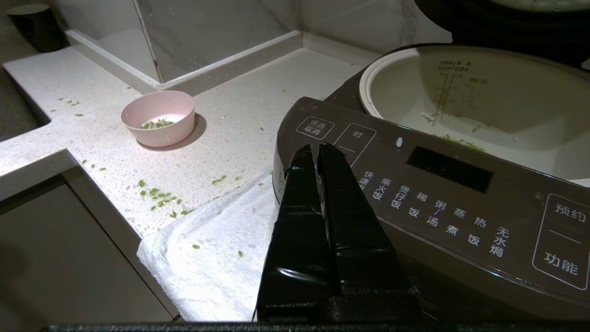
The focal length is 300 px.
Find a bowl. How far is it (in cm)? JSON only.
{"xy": [164, 105], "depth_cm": 54.6}
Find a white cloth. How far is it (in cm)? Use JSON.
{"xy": [208, 278], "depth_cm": 32.1}
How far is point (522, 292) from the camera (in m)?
0.124
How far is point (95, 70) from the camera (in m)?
0.705
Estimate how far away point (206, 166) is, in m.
0.461
